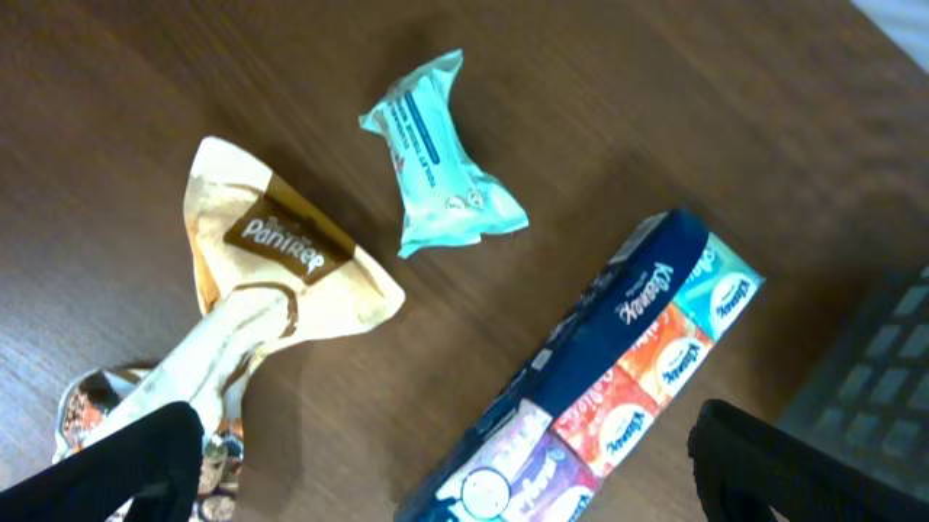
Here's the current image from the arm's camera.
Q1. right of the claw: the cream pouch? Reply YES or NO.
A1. NO

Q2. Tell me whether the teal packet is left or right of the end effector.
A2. Left

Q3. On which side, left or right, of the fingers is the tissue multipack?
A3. Right

